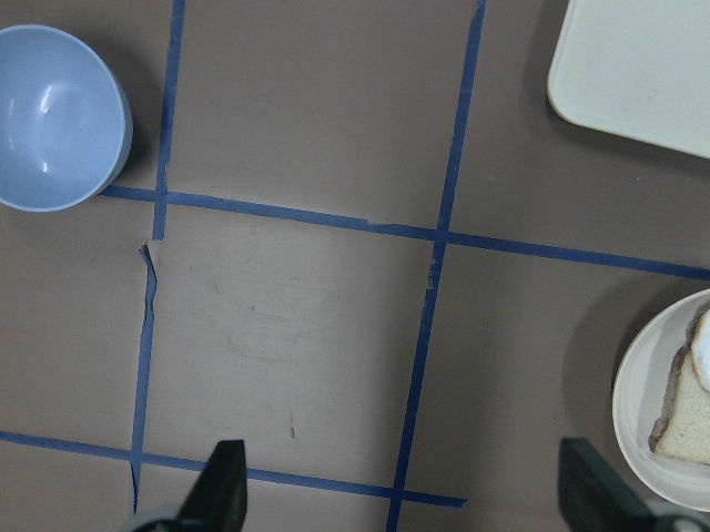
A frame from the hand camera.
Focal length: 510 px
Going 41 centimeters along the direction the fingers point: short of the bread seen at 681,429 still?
no
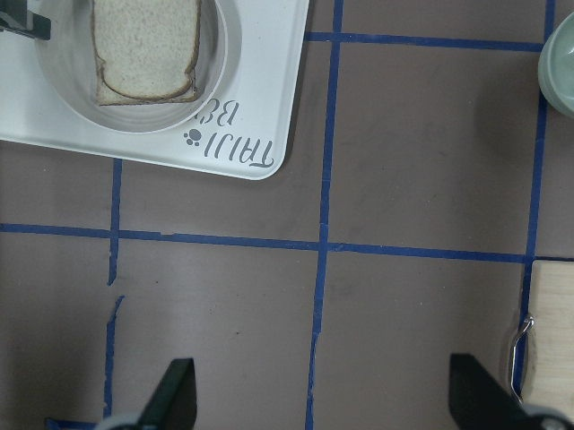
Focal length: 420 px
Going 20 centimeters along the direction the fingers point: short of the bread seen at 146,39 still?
yes
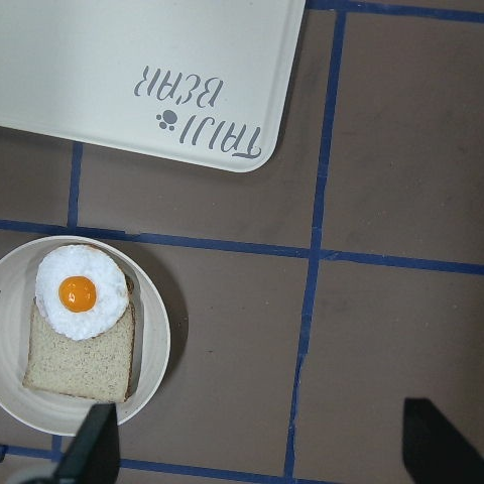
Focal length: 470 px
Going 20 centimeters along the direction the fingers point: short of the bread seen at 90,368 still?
yes
